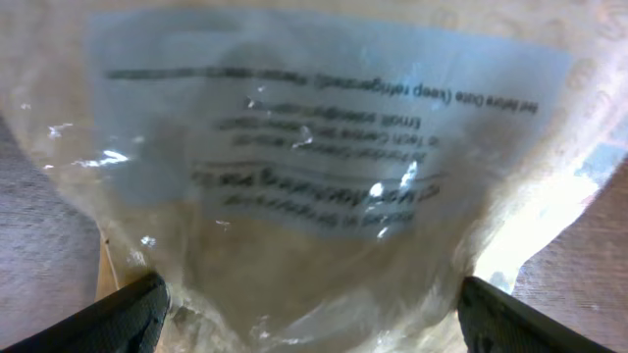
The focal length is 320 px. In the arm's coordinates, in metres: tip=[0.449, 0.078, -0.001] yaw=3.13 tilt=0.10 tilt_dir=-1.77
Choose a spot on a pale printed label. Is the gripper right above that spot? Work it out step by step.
Pale printed label: pixel (324, 127)
Where the gripper would land: (310, 292)
Gap right in the picture ≈ 0.003 m
Gap up in the picture ≈ 0.049 m
Picture right, in the arm's axes = (cos(yaw), sin(yaw)) = (cos(3.13), sin(3.13)) = (-1.000, 0.012)
Picture up, in the arm's axes = (-sin(yaw), cos(yaw)) = (-0.012, -1.000)
Move = gap right * picture right + gap up * picture up = 0.003 * (-1.000, 0.012) + 0.049 * (-0.012, -1.000) = (-0.004, -0.049) m
Goal = tip + move = (0.449, 0.078) + (-0.004, -0.049) = (0.445, 0.029) m
Length of the move = sqrt((-0.004)^2 + (-0.049)^2) = 0.049 m
Lined up (within 0.02 m)? 0.049 >= 0.02, so no
